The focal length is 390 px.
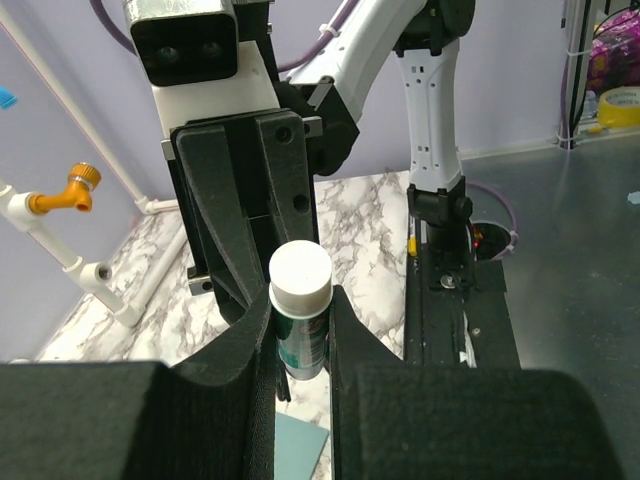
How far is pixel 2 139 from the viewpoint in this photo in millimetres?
729

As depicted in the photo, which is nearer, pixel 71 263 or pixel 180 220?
pixel 71 263

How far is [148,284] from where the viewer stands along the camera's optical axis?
79.6cm

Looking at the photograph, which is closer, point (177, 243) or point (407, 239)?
point (407, 239)

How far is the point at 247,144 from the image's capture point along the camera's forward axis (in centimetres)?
18.7

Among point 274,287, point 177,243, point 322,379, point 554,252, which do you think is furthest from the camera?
point 177,243

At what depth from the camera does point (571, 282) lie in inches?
22.16

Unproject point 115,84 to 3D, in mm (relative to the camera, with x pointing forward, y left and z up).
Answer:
(896, 480, 370)

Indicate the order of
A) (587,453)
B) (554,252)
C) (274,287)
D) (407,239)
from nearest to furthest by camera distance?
(587,453) → (274,287) → (554,252) → (407,239)

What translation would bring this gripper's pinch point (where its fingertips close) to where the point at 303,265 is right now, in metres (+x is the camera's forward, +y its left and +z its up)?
(-0.039, -0.001, 0.013)

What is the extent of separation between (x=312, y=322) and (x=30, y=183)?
893 mm

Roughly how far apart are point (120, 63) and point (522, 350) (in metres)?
0.956

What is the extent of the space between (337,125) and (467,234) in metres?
0.422

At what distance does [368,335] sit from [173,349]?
0.663 meters

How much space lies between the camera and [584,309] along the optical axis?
0.528m

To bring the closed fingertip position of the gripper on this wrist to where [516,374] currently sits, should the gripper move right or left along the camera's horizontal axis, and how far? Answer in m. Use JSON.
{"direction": "right", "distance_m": 0.023}

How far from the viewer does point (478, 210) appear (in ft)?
2.383

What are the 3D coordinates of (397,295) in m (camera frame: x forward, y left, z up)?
(0.636, -0.120, -0.082)

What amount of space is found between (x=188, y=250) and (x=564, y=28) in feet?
2.785

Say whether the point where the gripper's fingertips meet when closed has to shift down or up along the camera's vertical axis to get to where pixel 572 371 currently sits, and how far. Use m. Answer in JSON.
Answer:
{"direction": "down", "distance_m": 0.136}

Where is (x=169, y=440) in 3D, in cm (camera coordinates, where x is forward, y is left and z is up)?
(4.2, 1.7, -2.1)

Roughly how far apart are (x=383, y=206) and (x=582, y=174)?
1.217 feet

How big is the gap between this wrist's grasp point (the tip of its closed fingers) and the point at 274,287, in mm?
42

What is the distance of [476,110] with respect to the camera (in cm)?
80.3

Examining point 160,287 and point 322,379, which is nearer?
point 322,379

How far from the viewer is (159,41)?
0.153m

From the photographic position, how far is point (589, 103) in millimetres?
821
